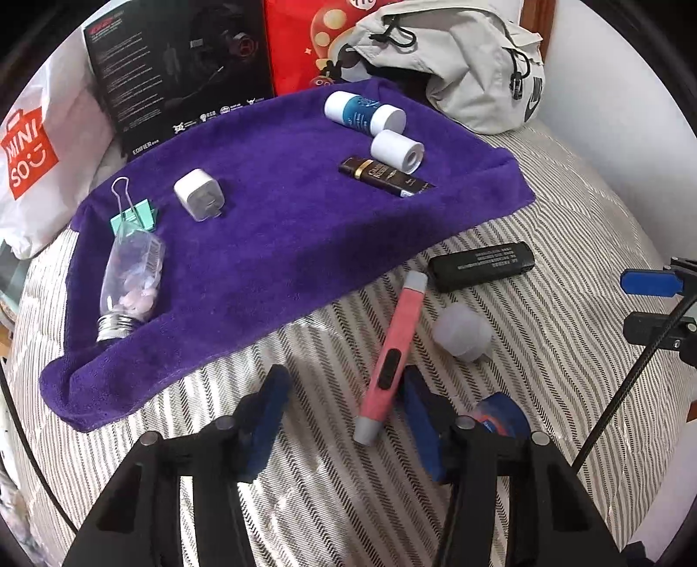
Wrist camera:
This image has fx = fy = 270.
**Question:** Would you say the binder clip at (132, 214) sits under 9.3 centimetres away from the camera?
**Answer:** no

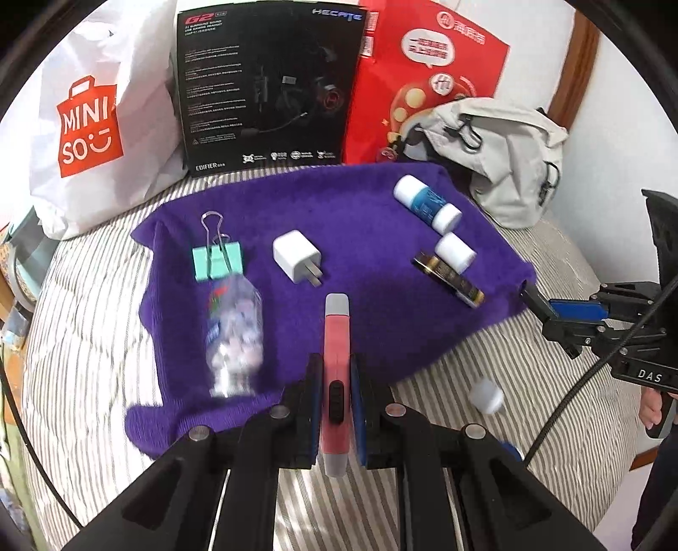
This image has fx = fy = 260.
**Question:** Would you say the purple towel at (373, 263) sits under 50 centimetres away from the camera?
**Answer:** yes

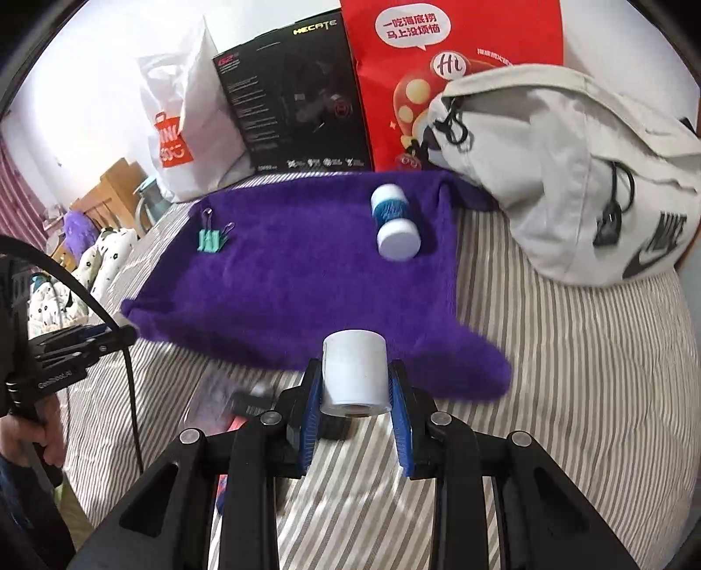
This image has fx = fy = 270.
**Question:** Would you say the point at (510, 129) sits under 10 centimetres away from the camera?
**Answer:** no

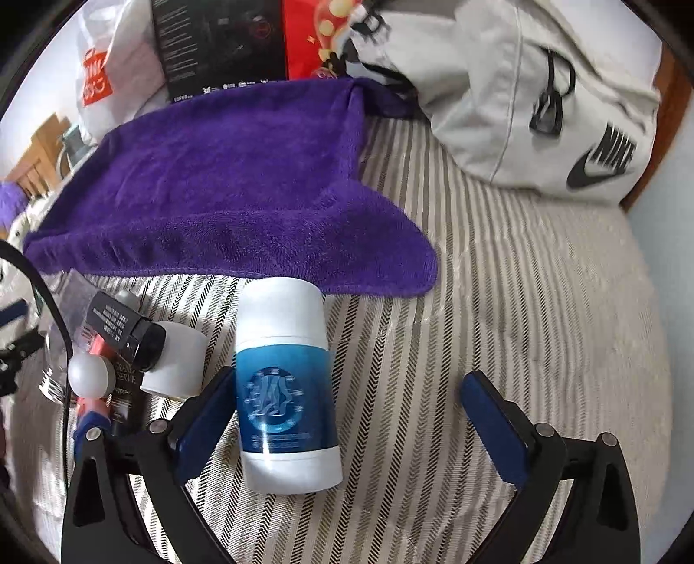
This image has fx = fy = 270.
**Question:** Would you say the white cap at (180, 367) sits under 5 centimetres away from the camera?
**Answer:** no

